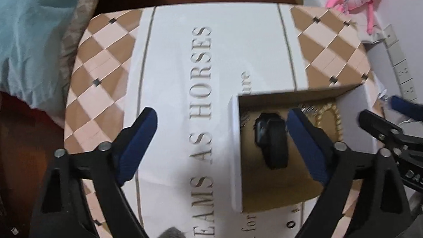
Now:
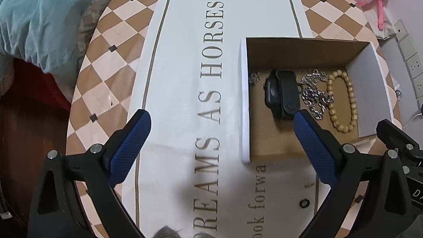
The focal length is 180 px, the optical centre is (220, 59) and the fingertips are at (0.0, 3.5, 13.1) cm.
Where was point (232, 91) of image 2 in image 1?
[222, 131]
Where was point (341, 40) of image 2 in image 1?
[334, 79]
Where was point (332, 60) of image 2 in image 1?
[322, 96]
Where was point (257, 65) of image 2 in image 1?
[247, 107]
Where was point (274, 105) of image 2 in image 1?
[264, 146]
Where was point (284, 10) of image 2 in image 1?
[276, 36]
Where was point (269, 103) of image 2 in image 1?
[259, 143]
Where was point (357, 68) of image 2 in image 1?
[346, 103]
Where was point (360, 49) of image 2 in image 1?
[352, 88]
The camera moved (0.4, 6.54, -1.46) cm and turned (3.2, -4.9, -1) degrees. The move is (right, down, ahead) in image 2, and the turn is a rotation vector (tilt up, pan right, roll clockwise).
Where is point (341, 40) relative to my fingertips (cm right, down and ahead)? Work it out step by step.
In image 1: (334, 79)
Lens distortion: too large to triangulate
Depth by eye ≈ 17.6 cm
Right of the camera ≈ 14.4 cm
Down from the camera ≈ -2.2 cm
From the fingertips = (right, down, depth) - fingertips = (14.4, -2.2, 17.6) - (0.0, 3.5, 13.1) = (14.4, -5.7, 4.5) cm
Would closing now pinch that exact spot? no
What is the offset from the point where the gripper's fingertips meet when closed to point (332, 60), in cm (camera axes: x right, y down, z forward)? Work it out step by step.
In image 1: (322, 96)
Lens distortion: too large to triangulate
Depth by eye ≈ 21.3 cm
Right of the camera ≈ 15.4 cm
Down from the camera ≈ 0.1 cm
From the fingertips = (right, down, depth) - fingertips = (15.4, 0.1, 21.3) - (0.0, 3.5, 13.1) = (15.4, -3.4, 8.2) cm
Would closing now pinch that exact spot? no
